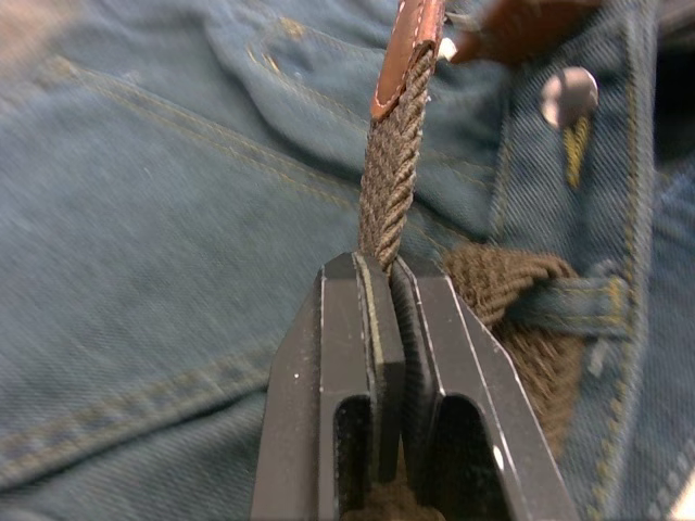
<question>How far do you reckon the braided belt at (391, 185) is from the surface at (27, 223)? Say it as you would aloud.</question>
<answer>fourteen centimetres</answer>
<question>What distance separates the braided belt at (391, 185) from the camera? Say it as you would aloud.</question>
<answer>nine centimetres</answer>
<question>what is distance of the surface at (261, 25) to the camera
Say it as you would aloud.</question>
<answer>twenty-one centimetres</answer>
